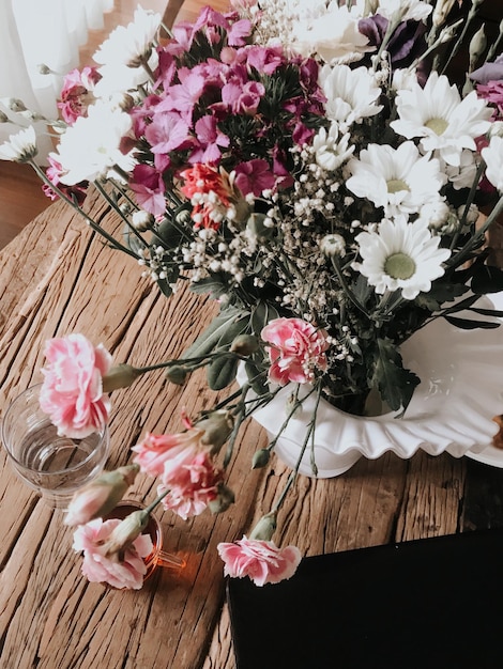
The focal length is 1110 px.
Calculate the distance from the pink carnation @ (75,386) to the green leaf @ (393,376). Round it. I'd say 0.22 metres.
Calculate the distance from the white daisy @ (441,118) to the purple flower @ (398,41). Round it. I'd say 0.09 metres.
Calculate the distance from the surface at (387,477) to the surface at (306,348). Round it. I'd say 0.25 metres.
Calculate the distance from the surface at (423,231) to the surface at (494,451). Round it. I'd say 0.34 metres.
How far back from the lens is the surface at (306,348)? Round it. Roughly 0.68 metres.
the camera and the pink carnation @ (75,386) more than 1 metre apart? No
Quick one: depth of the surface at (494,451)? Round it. About 0.91 metres from the camera.
